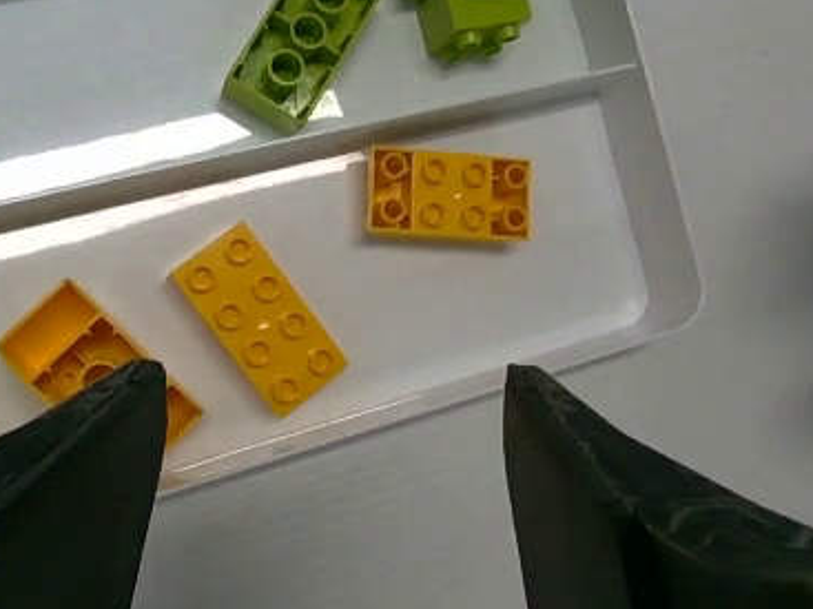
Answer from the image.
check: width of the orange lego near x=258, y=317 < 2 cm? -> No.
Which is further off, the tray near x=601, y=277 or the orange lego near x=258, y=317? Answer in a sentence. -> The tray, it's more distant.
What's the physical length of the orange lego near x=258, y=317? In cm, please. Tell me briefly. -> Probably 6.3 cm.
